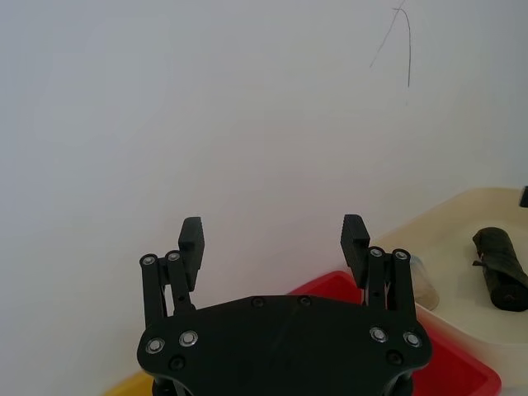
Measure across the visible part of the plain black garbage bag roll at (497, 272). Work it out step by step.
Real size ~ 5.7 cm
Edges: (484, 279), (519, 262)
Size in the image = sqrt((519 - 484)**2 + (279 - 262)**2) = 39 px
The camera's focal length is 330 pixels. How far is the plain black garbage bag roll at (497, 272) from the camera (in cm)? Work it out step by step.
Distance from the camera = focal length * real size / size in the image = 330 * 5.7 / 39 = 48.2 cm
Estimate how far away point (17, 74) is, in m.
0.279
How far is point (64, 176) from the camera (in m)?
0.307
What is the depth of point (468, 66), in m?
0.567
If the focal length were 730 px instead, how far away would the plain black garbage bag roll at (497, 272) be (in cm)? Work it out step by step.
Distance from the camera = focal length * real size / size in the image = 730 * 5.7 / 39 = 106.7 cm
